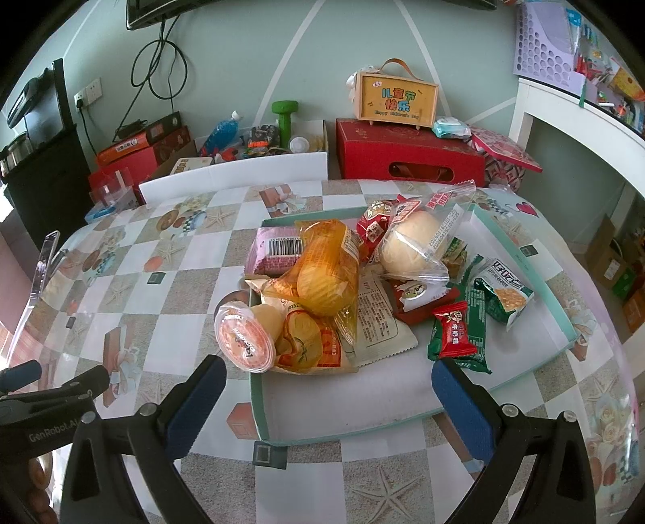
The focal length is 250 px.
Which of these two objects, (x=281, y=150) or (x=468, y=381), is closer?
(x=468, y=381)

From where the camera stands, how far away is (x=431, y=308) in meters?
0.180

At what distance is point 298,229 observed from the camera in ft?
0.758

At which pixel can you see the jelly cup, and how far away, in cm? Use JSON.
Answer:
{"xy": [244, 343], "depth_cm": 14.8}

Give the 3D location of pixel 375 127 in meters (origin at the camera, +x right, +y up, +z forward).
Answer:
(0.119, 0.382, 0.511)

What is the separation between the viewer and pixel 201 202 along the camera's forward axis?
362 mm

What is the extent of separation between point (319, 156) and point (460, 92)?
553mm

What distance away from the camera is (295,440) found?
14.4cm

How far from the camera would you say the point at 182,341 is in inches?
8.03

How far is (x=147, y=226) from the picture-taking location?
33.4 cm

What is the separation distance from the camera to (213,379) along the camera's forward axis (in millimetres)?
90

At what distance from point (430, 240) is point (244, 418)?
0.189 meters

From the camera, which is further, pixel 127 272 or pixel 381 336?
pixel 127 272

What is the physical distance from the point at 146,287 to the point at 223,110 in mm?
601

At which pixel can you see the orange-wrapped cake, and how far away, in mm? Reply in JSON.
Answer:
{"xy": [327, 274], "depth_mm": 159}

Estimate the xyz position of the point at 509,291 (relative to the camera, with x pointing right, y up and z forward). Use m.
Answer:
(0.173, -0.006, 0.189)

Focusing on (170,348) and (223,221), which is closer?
(170,348)

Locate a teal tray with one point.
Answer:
(564, 323)

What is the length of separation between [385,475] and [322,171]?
17.45 inches

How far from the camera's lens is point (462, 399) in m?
0.074
